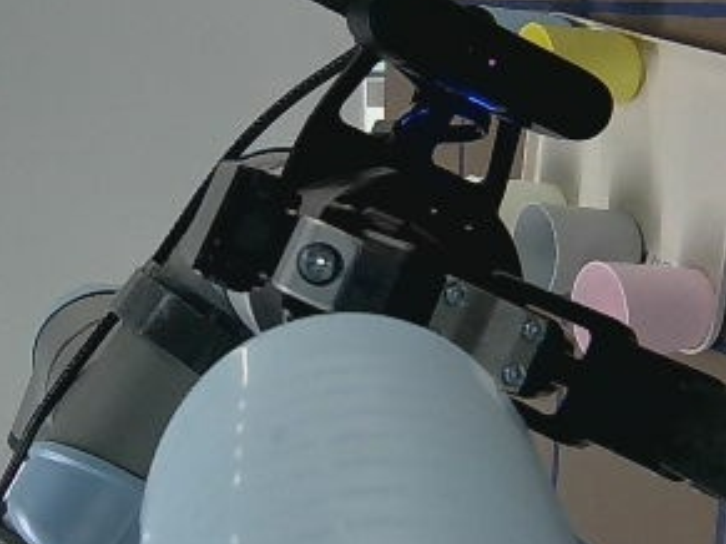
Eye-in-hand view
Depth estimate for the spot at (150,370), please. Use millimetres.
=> 453 millimetres
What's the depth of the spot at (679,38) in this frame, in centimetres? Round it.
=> 89 centimetres
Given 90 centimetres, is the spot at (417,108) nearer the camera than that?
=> Yes
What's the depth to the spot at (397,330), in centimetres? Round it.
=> 18 centimetres
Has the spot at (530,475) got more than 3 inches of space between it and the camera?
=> Yes
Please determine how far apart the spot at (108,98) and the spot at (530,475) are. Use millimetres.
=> 2301 millimetres
